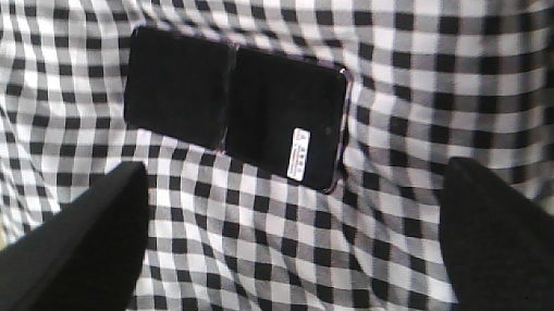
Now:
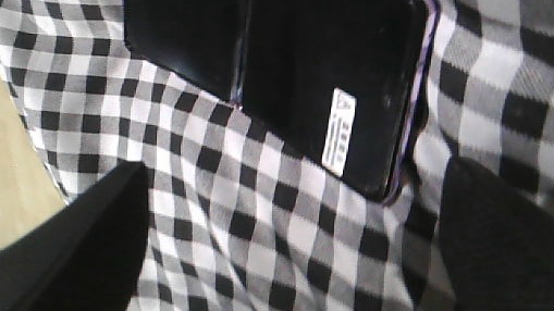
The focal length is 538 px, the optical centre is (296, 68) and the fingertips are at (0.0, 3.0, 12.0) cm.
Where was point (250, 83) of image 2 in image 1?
[233, 134]
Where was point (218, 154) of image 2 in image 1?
[208, 186]
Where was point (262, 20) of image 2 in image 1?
[242, 93]
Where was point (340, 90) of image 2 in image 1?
[298, 129]
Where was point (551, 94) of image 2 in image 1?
[408, 114]
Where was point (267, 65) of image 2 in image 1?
[246, 121]
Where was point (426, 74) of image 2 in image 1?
[347, 114]
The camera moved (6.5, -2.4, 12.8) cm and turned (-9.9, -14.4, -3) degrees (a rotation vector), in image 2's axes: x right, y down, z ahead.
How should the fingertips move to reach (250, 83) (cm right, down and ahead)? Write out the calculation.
Match in image 1: (233, 134)
Lens distortion: small
With the camera's turn undone = (233, 134) rotated by (9.9, 14.4, 3) degrees = (368, 40)
Disparity in x = 368 - 250 = 118 px
Pixels from centre = 368 - 296 = 72 px
Depth = (focal length × move right - pixels from centre × move ahead) / disparity = (538 × 6.5 - 72 × 12.8) / 118 = (3497 - 921.6) / 118 = 2575.4 / 118 = 21.8 cm
Right of the camera = (x - centre x) × depth / focal length = (250 - 296) × 21.8 / 538 = -1.9 cm
Down from the camera = (y - centre y) × depth / focal length = (83 - 68) × 21.8 / 538 = 0.6 cm
Offset = (right, down, depth) - fingertips = (-1.9, 0.6, 21.8) - (0.0, 3.0, 12.0) = (-1.9, -2.4, 9.8) cm
Between the fingers? no
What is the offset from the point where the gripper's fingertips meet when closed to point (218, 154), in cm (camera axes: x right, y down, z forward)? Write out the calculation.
Match in image 1: (208, 186)
Lens distortion: small
With the camera's turn undone = (208, 186) rotated by (9.9, 14.4, 3) degrees = (341, 89)
Disparity in x = 341 - 218 = 123 px
Pixels from centre = 341 - 296 = 45 px
Depth = (focal length × move right - pixels from centre × move ahead) / disparity = (538 × 6.5 - 45 × 12.8) / 123 = (3497 - 576) / 123 = 2921 / 123 = 23.7 cm
Right of the camera = (x - centre x) × depth / focal length = (218 - 296) × 23.7 / 538 = -3.4 cm
Down from the camera = (y - centre y) × depth / focal length = (154 - 68) × 23.7 / 538 = 3.8 cm
Offset = (right, down, depth) - fingertips = (-3.4, 3.8, 23.7) - (0.0, 3.0, 12.0) = (-3.4, 0.8, 11.7) cm
Between the fingers? no
